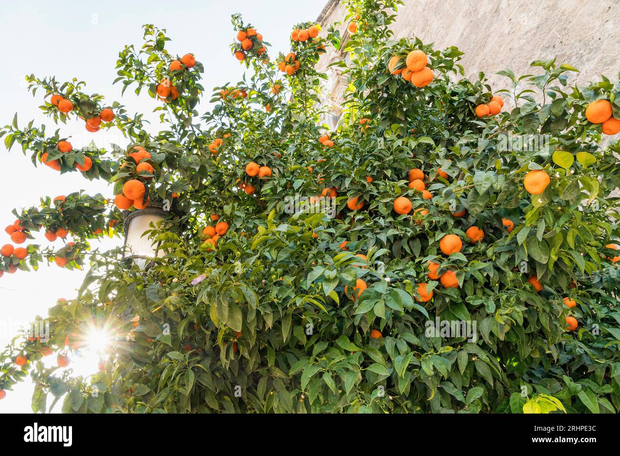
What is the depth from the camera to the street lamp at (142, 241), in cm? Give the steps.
Edge pixels: (156, 201), (141, 268)
Physical size across the view ≈ 31.4 cm
Size in pixels = √((156 - 141)² + (268 - 201)²) = 69 px
Focal length ≈ 440 px
Distance from the camera = focal length · physical size / size in pixels = 440 · 31.4 / 69 = 200.2 cm
